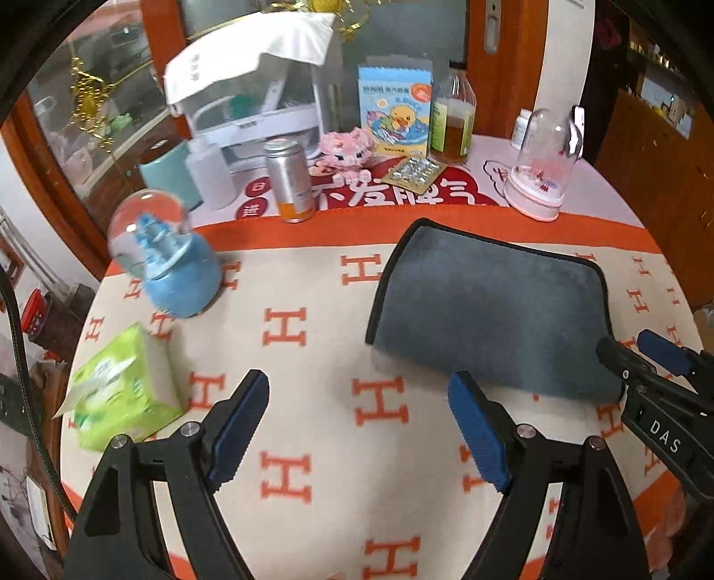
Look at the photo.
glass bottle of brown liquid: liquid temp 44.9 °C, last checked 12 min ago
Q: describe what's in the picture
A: Black gripper jaws with blue pads reach over a table with an H-patterned cloth, holding a dark grey mat, a snow globe, a green tissue pack, a can, a bottle and other small items.
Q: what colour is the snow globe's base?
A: light blue
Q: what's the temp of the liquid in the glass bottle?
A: 44.9 °C
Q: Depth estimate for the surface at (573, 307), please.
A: roughly 24.8 centimeters
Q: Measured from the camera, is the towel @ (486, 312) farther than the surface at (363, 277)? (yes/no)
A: no
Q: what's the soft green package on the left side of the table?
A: a pack of tissues
